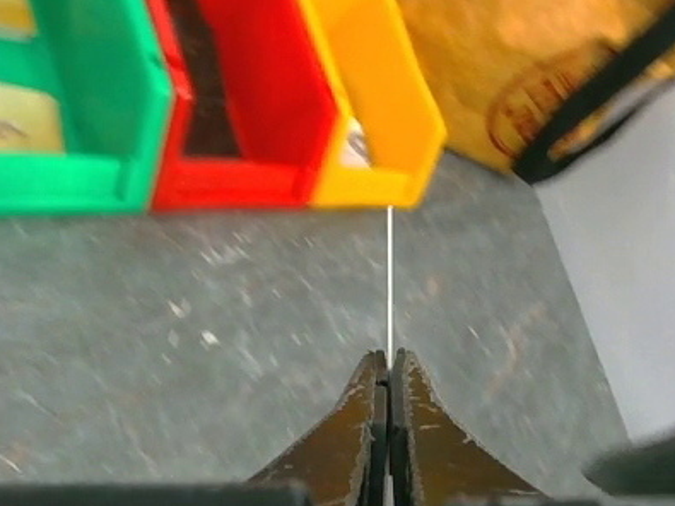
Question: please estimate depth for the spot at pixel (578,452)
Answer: 0.62 m, roughly.

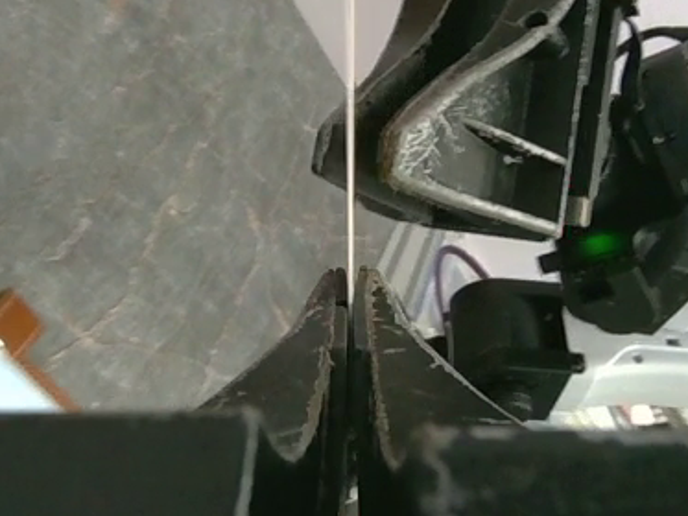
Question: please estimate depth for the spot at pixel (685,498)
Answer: 0.03 m, roughly.

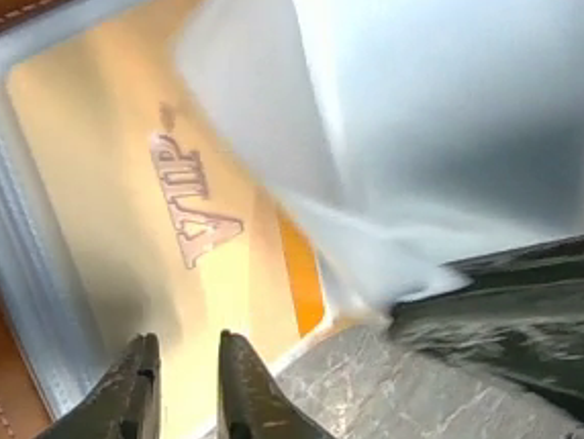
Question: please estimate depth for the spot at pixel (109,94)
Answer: 0.13 m, roughly.

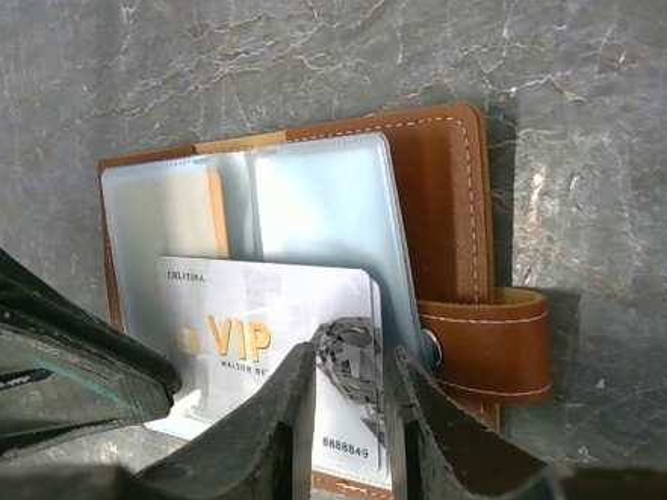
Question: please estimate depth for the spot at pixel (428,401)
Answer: 0.10 m, roughly.

